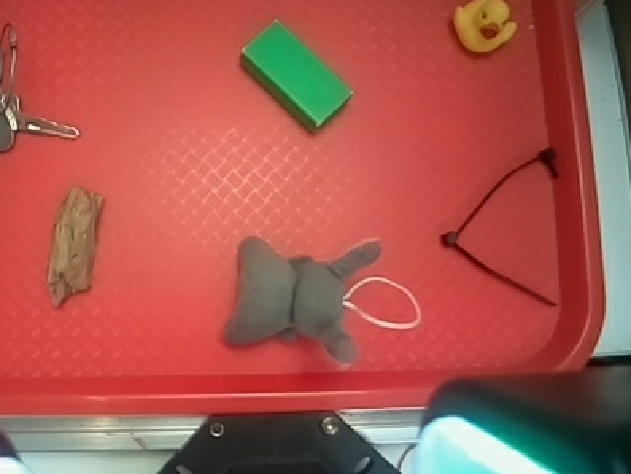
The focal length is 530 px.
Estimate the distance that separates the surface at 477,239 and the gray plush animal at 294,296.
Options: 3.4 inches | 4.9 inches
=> 4.9 inches
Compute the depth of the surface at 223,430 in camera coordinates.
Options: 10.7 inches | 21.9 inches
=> 10.7 inches
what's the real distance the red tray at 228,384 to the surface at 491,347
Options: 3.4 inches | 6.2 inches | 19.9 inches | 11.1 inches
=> 6.2 inches
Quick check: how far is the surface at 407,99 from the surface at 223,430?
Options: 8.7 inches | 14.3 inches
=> 8.7 inches
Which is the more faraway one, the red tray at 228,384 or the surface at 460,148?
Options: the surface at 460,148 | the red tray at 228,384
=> the surface at 460,148
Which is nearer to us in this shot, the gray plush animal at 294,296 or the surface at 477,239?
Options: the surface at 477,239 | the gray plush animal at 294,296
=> the gray plush animal at 294,296
